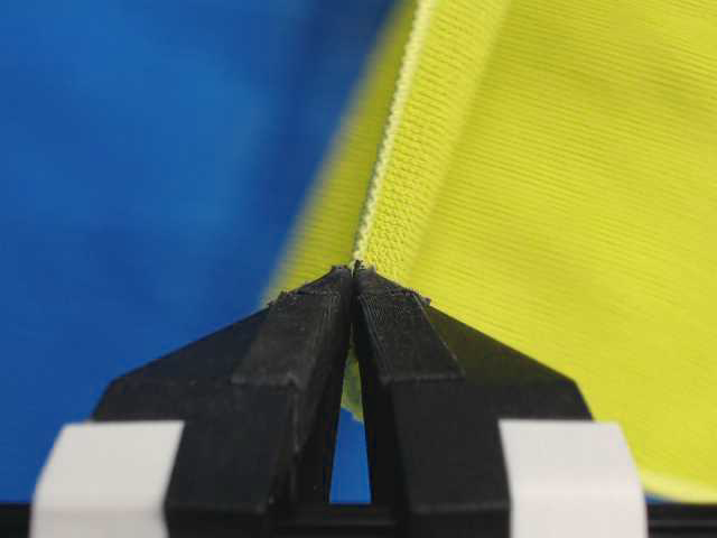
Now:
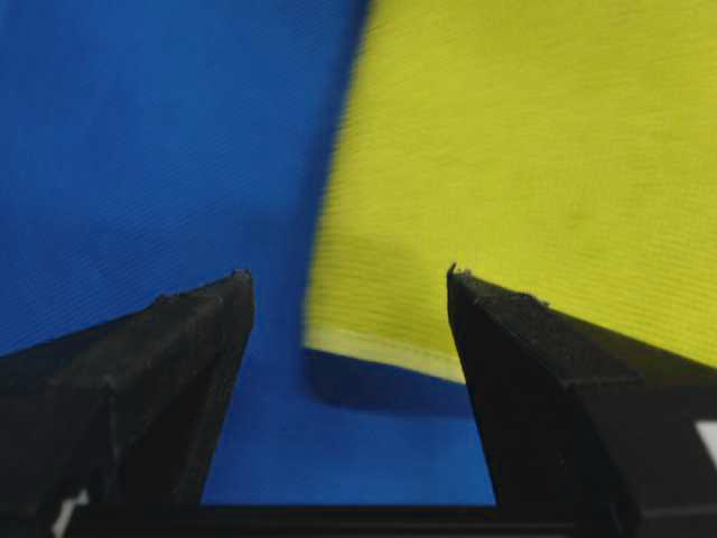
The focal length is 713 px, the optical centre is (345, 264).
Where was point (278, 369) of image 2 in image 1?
hidden
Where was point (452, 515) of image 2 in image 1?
on the gripper
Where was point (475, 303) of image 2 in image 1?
on the gripper
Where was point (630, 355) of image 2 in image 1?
on the gripper
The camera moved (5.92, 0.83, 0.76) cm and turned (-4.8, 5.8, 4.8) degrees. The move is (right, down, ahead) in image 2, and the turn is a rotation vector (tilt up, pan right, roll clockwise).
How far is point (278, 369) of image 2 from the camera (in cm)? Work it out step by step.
Match in image 1: hidden, so can't triangulate
Estimated depth ≈ 16.8 cm
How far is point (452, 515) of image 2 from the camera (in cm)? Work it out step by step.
Match in image 1: it moves with the camera, so can't triangulate
Estimated depth ≈ 7.2 cm
